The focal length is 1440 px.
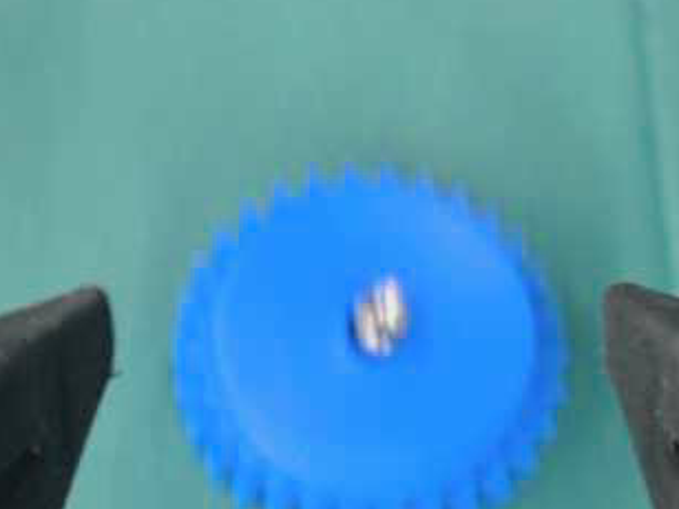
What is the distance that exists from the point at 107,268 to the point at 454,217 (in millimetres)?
90

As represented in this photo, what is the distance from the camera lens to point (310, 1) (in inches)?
14.76

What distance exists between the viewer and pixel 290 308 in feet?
1.008

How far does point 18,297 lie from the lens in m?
0.349

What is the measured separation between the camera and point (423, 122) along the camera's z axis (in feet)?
1.201

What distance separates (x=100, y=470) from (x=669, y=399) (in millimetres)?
229

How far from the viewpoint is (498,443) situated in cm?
31.1

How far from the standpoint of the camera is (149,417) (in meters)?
0.342

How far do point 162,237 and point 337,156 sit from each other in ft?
0.159

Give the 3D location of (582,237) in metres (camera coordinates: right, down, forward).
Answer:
(0.061, -0.004, 0.359)

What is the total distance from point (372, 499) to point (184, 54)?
130mm

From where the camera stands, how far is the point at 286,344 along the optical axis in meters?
0.305

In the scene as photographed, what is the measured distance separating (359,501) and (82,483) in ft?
0.233

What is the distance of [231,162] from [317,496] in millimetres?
95

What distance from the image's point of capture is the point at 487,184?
36.2 centimetres

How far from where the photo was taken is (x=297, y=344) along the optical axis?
0.305m

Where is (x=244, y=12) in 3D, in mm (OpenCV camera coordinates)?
(-25, -63, 373)

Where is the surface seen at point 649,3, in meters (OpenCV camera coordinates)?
(0.082, -0.066, 0.379)
